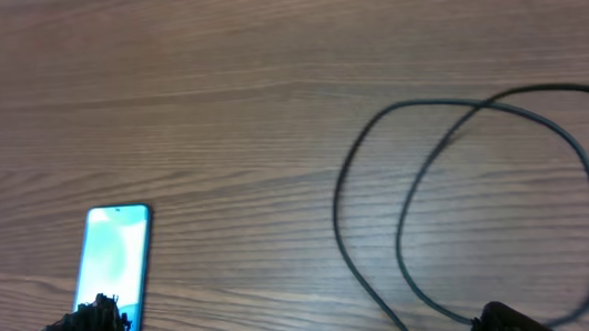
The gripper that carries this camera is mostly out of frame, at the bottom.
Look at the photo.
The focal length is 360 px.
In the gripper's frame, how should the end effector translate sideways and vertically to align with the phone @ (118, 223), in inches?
Go 7.9 inches to the left and 4.7 inches down.
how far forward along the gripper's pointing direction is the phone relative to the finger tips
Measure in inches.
Around 10.0 inches forward.
